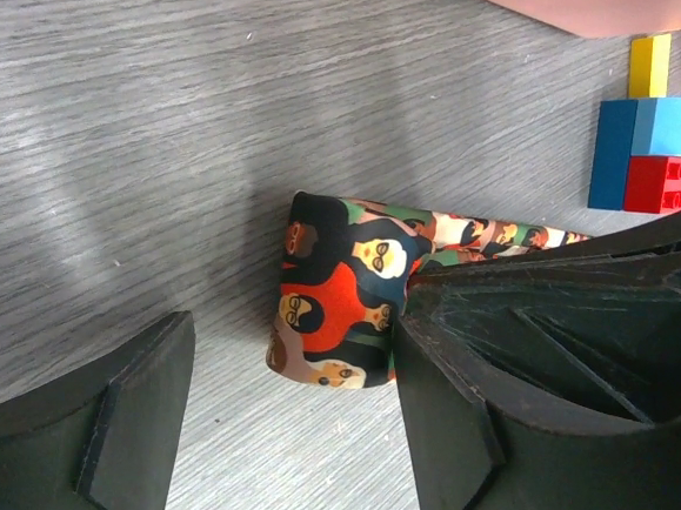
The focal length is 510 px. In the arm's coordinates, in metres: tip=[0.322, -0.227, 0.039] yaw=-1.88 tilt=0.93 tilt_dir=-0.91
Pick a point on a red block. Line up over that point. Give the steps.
Red block: pixel (665, 178)
Where the gripper would land: (289, 322)
Error right in the picture ~ 0.244 m
Error up in the picture ~ 0.045 m
Picture right, in the arm's axes = (cos(yaw), sin(yaw)) = (cos(-1.88), sin(-1.88)) = (-0.304, -0.953)
Picture up, in the arm's axes = (-sin(yaw), cos(yaw)) = (0.953, -0.304)
Move = error right * picture right + error up * picture up = 0.244 * (-0.304, -0.953) + 0.045 * (0.953, -0.304) = (-0.031, -0.246) m
New position = tip + move = (0.322, -0.227) + (-0.031, -0.246) = (0.291, -0.473) m
Distance to move = sqrt((-0.031)**2 + (-0.246)**2) = 0.248 m
Already lined up (within 0.02 m)? 0.248 >= 0.02, so no
